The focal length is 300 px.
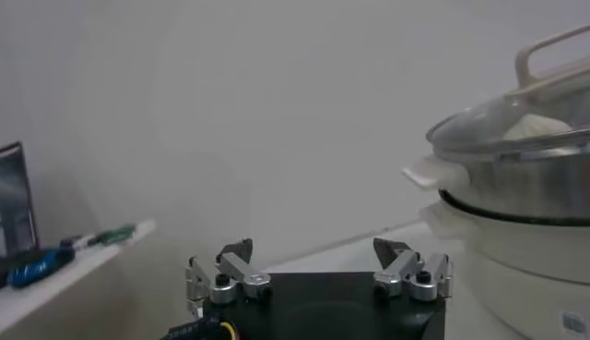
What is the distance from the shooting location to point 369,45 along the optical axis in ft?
1.935

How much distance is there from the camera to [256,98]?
63.4 cm

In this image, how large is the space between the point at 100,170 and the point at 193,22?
402 mm

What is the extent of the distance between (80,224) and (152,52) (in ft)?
1.502

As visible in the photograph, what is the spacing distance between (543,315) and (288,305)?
0.265 metres

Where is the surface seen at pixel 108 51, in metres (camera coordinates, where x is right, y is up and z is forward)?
(-0.404, 0.258, 0.638)

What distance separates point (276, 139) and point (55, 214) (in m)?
0.586

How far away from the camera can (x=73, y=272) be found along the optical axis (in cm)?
42.6

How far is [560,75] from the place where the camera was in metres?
0.412

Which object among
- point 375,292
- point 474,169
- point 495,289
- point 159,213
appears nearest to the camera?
point 375,292

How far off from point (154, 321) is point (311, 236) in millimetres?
482

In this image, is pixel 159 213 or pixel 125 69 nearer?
pixel 125 69

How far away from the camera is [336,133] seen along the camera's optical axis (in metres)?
0.636

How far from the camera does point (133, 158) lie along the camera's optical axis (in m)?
0.691

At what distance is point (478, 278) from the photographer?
1.136 ft

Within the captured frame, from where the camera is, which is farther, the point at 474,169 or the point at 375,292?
the point at 474,169

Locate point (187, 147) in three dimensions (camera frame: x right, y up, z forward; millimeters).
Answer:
(-246, 57, 673)

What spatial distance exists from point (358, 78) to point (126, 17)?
49.1 cm

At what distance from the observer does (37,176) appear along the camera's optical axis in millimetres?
720

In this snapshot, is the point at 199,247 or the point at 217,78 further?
the point at 199,247

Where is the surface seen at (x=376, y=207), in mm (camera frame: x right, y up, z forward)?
(173, -75, 665)

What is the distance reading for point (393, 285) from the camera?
0.153 metres

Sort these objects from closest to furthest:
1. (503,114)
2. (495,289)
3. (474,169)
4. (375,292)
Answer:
(375,292)
(474,169)
(495,289)
(503,114)
